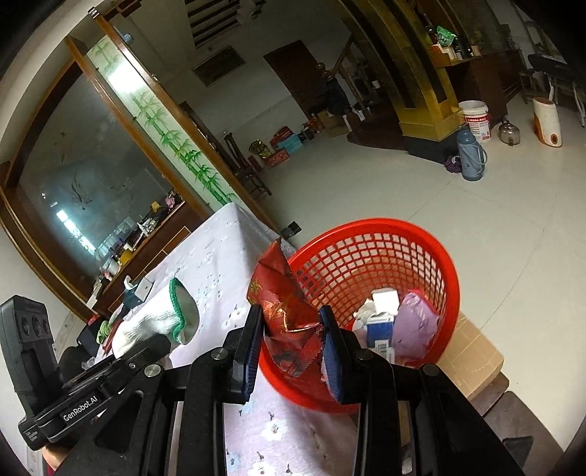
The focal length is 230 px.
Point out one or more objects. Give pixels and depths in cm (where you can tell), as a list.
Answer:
- cardboard box [473, 348]
- basket [421, 245]: 19.5 cm

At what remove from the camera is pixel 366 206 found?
5.358 feet

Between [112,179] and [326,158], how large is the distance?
2.555m

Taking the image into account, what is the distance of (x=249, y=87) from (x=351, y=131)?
2423 mm

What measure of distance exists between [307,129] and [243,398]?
463.8 cm

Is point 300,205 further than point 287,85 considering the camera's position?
No

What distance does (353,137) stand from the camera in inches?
106.47

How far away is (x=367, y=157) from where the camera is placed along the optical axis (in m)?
2.200

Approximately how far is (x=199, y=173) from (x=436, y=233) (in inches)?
57.12

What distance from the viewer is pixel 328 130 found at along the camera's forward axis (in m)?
3.304

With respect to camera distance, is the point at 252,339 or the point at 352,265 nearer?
the point at 252,339

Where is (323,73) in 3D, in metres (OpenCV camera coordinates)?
(0.462, -2.346, 2.242)

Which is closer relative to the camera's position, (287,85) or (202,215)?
(202,215)

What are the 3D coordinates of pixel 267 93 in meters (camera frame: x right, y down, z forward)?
(-0.423, -3.233, 3.740)

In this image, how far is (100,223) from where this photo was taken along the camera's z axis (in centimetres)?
115.0

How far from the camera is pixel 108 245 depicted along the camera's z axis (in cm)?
122.4

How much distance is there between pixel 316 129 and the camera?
3.991 metres

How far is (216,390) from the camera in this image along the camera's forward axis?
0.203ft
